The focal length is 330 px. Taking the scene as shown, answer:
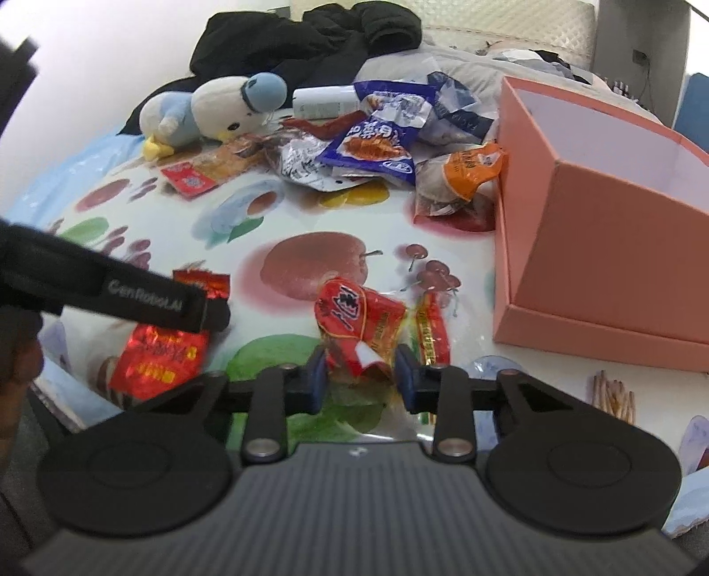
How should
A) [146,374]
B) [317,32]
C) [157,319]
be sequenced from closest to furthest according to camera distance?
[157,319] < [146,374] < [317,32]

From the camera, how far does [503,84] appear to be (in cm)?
32.8

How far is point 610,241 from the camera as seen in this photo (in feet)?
0.400

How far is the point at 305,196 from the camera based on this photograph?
334 mm

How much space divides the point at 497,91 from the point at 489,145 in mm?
403

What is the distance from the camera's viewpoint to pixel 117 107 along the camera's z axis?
41.37 inches

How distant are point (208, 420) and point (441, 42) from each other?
1.999 meters

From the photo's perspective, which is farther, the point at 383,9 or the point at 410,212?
the point at 383,9

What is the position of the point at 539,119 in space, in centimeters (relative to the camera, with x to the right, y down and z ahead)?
(24.6, -21.1, 36.3)

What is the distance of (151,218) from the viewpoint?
31.5 centimetres

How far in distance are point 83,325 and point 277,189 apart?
0.802 ft

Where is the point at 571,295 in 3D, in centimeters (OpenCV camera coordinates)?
(11.4, 1.1, 15.0)

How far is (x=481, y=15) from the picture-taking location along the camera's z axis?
129.5 centimetres

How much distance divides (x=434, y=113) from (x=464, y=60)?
485 mm

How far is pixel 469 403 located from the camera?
0.073 m

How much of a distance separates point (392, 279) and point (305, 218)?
0.112 m

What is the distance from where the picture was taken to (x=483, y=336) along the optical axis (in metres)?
0.197

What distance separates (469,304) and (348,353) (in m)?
0.127

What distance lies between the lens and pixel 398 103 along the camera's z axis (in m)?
0.374

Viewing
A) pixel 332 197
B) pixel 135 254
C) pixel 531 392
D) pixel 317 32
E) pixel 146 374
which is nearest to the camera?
pixel 531 392

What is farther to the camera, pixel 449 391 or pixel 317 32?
pixel 317 32

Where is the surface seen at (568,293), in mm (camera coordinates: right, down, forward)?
(111, 10, 150)

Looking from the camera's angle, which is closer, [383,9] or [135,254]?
[135,254]
